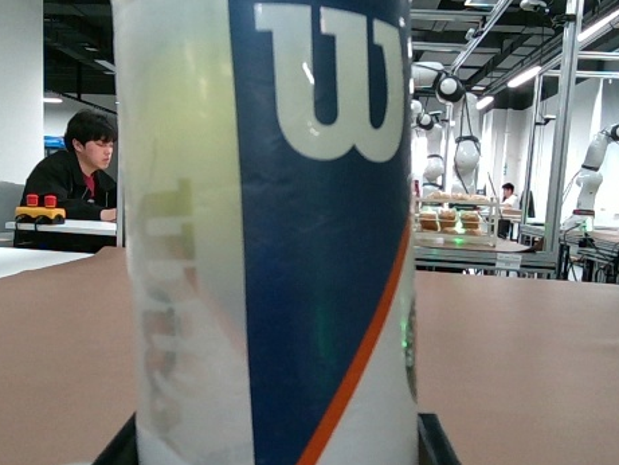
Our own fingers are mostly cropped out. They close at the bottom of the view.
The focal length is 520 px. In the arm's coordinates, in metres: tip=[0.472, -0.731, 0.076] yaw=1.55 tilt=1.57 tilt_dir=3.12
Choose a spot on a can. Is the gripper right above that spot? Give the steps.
Can: pixel (269, 262)
Going straight down, the gripper lands: below the picture
Gap right in the picture ≈ -0.003 m
Gap up in the picture ≈ -0.054 m, ignoring height (the point only appears above the landing spot because of the viewpoint)
Picture right, in the arm's axes = (cos(yaw), sin(yaw)) = (cos(1.55), sin(1.55)) = (0.021, 1.000)
Picture up, in the arm's axes = (-sin(yaw), cos(yaw)) = (-1.000, 0.021)
Move = gap right × picture right + gap up × picture up = -0.003 × (0.021, 1.000) + (-0.054) × (-1.000, 0.021) = (0.054, -0.004) m
Goal = tip + move = (0.472, -0.731) + (0.054, -0.004) = (0.526, -0.735) m
Distance to move = √(0.054² + (-0.004)²) = 0.054 m
Lined up (within 0.02 m)? 0.054 ≥ 0.02, so no
